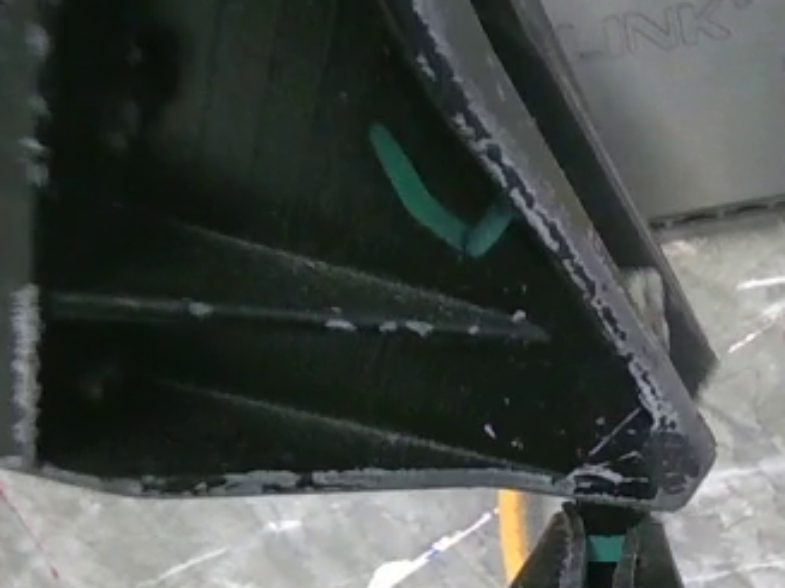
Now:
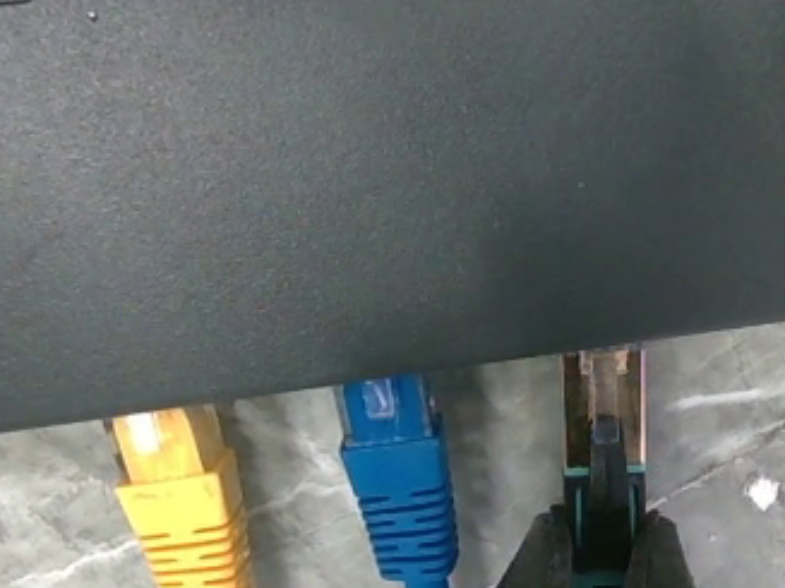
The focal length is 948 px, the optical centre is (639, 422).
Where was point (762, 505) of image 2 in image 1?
out of view
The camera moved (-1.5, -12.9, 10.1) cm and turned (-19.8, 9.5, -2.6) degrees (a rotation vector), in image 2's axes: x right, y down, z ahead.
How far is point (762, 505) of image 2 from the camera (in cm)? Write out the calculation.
In image 1: out of view, so can't triangulate
Depth by eye ≈ 15.7 cm
